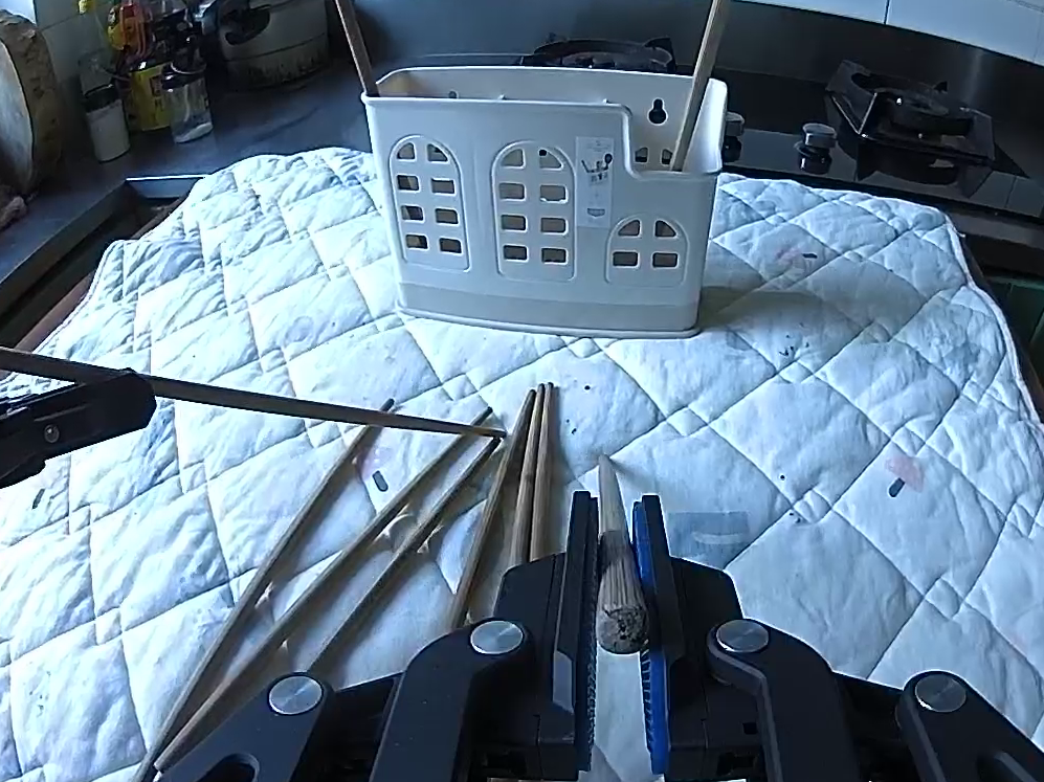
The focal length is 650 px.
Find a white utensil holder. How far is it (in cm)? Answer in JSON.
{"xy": [535, 208], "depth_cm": 33.8}
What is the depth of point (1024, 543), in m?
0.26
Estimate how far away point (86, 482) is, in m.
0.27
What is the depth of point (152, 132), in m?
0.79
